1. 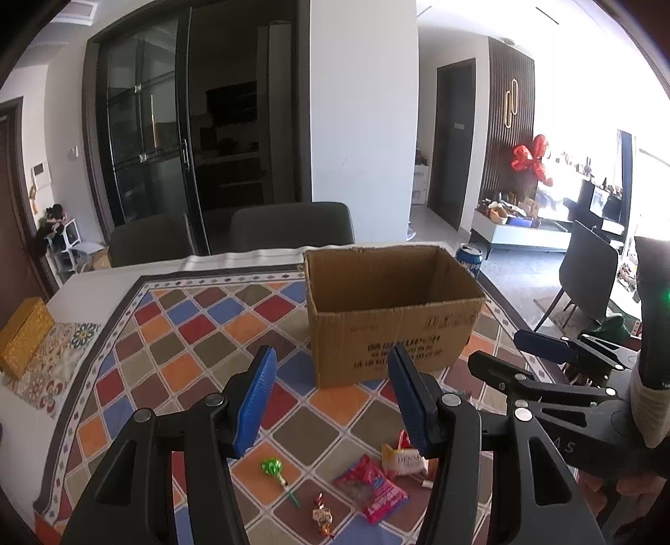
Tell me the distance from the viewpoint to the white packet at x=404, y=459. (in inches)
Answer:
9.5
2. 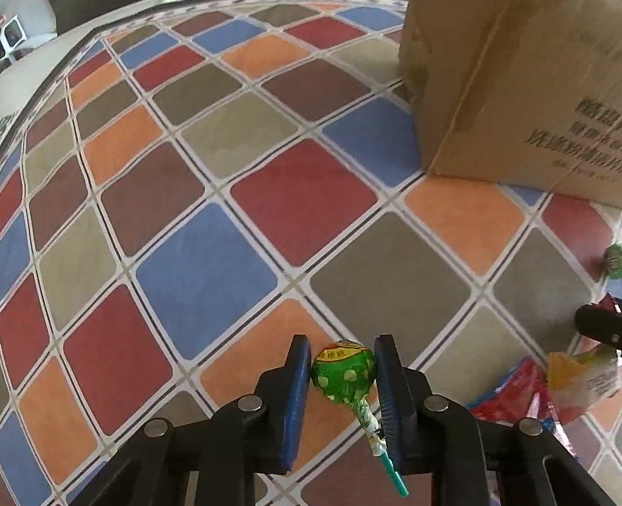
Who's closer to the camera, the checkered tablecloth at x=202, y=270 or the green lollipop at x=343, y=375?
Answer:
green lollipop
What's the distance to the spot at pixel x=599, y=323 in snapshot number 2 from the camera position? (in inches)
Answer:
4.4
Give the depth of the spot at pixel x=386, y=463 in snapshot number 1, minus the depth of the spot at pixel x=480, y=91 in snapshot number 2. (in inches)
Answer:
5.3
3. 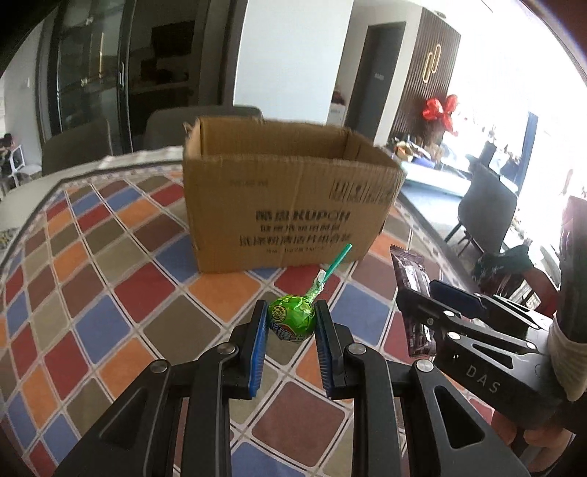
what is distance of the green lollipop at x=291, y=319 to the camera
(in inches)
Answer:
4.2
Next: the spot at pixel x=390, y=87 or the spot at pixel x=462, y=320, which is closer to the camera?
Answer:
spot at pixel x=462, y=320
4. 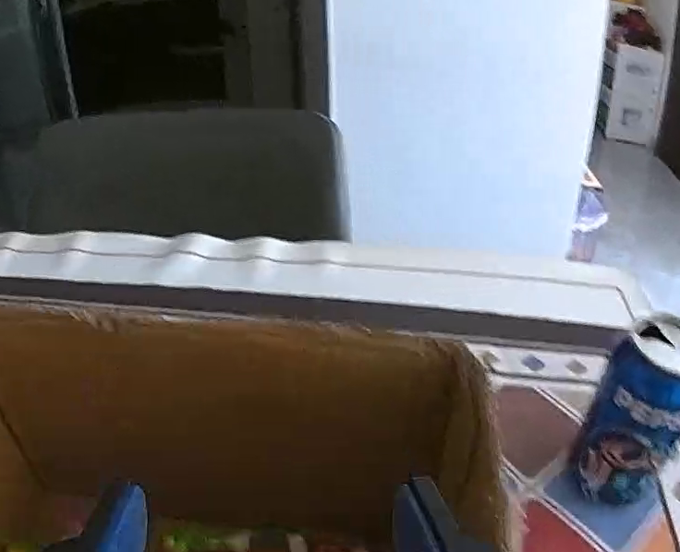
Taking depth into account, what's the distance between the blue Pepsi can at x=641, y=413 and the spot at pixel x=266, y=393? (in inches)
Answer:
7.6
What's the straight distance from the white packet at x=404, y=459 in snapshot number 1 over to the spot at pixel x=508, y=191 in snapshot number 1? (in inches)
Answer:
113.2
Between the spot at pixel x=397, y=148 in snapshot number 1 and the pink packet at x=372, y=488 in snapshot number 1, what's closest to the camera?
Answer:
pink packet at x=372, y=488 in snapshot number 1
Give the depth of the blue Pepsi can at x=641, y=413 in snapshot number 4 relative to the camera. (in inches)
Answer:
10.3
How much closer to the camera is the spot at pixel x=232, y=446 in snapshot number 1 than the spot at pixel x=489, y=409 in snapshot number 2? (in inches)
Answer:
2.4
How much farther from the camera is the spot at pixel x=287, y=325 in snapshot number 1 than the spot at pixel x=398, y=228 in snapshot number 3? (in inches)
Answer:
2.8
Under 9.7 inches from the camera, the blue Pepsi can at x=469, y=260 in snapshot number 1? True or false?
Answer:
false
